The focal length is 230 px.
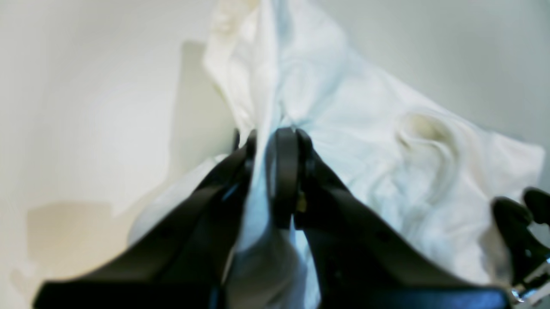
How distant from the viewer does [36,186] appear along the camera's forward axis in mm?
162

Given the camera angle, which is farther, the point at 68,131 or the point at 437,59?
the point at 437,59

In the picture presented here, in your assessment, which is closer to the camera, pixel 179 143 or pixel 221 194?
pixel 221 194

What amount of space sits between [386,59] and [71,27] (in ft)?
0.93

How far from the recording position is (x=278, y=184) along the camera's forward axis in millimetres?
97

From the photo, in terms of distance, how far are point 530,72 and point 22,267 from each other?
0.57m

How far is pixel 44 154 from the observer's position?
16.5cm

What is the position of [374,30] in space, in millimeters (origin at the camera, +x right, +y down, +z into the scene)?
(102, -137, 251)

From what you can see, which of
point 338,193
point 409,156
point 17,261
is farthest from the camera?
point 409,156

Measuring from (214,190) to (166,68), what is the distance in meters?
0.15

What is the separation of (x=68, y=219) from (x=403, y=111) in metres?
0.29

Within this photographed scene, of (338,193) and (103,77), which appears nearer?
(338,193)

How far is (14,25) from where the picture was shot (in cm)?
16.4

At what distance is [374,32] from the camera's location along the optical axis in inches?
9.88

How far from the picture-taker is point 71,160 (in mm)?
169

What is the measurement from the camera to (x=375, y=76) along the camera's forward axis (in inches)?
8.87

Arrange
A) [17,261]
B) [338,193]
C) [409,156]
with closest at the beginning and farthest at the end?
[338,193]
[17,261]
[409,156]

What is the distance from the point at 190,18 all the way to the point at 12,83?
136mm

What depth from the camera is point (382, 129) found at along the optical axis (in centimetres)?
22.0

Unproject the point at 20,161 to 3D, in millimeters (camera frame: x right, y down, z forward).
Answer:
(-182, 3, 161)

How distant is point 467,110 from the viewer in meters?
0.27

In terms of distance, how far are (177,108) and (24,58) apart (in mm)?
108

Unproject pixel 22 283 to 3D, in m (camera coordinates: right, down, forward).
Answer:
(-0.174, 0.086, 0.153)
